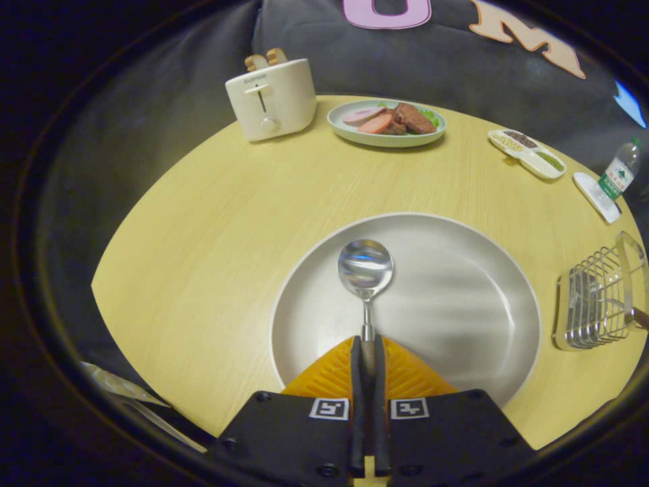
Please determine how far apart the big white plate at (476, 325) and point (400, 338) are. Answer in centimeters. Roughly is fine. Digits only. 6
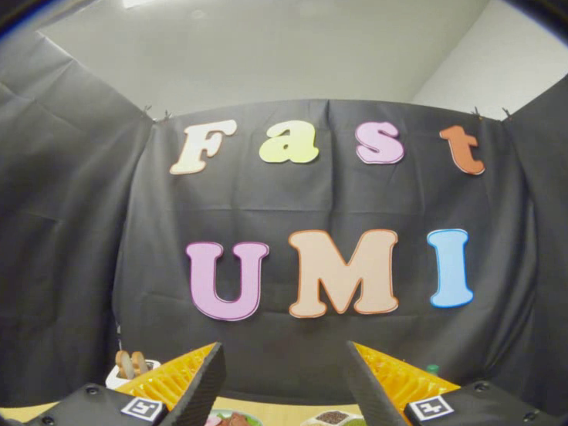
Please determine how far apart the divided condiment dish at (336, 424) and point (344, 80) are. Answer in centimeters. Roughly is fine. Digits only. 281
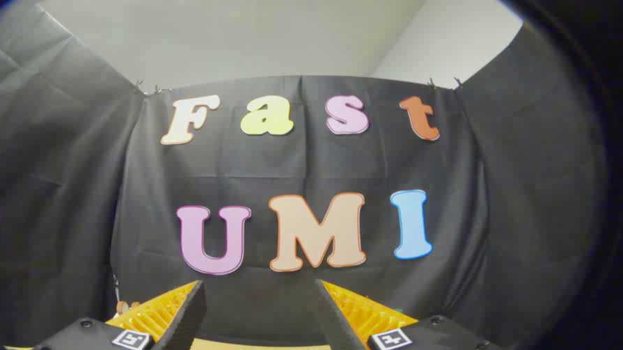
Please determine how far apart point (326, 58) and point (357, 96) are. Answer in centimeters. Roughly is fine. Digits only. 161
